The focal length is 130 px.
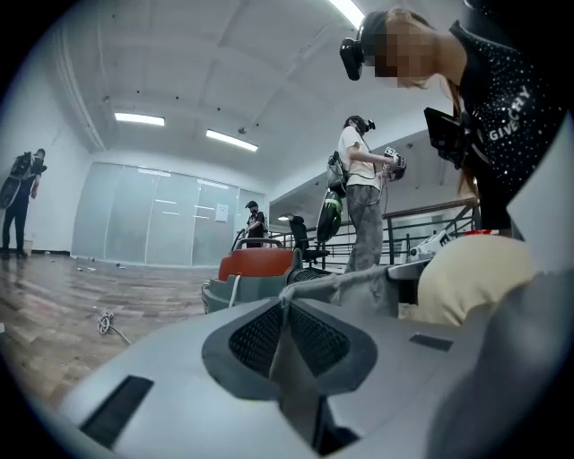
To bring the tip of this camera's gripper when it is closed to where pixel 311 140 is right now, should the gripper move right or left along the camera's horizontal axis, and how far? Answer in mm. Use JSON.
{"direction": "right", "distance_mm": 671}

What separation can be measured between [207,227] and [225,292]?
3745mm

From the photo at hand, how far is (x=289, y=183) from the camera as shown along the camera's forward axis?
394.6 cm

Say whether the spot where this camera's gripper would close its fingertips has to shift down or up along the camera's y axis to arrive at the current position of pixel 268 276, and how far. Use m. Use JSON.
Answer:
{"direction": "down", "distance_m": 0.048}

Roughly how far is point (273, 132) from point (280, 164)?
1.16 meters

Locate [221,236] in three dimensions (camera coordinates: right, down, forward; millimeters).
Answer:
(-1874, 178, 3625)

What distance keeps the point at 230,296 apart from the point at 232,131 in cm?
450.8

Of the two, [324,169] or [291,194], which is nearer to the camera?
[324,169]

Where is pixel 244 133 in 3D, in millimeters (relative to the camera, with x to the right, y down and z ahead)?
(-940, -2140, 2543)

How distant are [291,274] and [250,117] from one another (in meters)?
4.21

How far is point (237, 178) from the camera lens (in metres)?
4.09

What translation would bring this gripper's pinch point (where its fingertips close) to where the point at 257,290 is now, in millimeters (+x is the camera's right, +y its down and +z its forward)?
(-69, 74, 155)

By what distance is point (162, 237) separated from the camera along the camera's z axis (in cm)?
265.9

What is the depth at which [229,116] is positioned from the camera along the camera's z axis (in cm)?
283.2

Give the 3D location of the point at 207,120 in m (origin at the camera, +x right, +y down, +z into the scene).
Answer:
(-2.160, -2.984, 2.773)

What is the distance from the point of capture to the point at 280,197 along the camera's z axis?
4311 mm

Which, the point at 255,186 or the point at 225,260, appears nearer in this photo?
the point at 225,260

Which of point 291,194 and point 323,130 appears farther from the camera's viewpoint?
point 291,194

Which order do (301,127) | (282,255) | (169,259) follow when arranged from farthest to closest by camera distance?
1. (301,127)
2. (169,259)
3. (282,255)

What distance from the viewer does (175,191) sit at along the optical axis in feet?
9.64

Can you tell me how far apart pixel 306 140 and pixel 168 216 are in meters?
4.29

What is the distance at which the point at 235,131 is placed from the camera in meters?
3.29

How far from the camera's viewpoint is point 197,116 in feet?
8.41

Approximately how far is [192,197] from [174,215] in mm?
683

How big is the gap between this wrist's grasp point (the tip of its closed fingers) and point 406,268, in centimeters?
23.9

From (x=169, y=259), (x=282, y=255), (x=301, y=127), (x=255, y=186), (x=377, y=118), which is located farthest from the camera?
(x=255, y=186)

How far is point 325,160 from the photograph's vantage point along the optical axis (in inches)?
115.06
